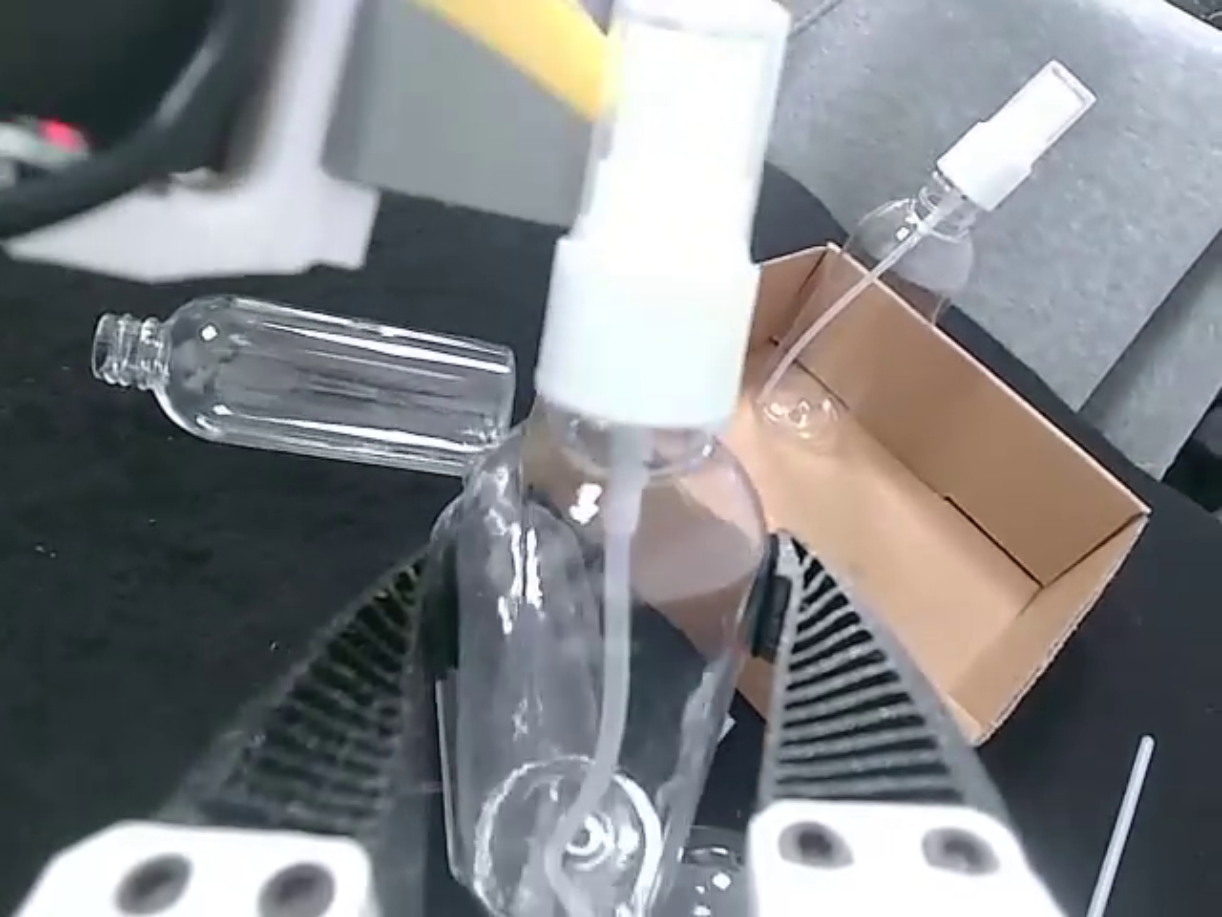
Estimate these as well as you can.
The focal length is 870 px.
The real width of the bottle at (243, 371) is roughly 40 millimetres.
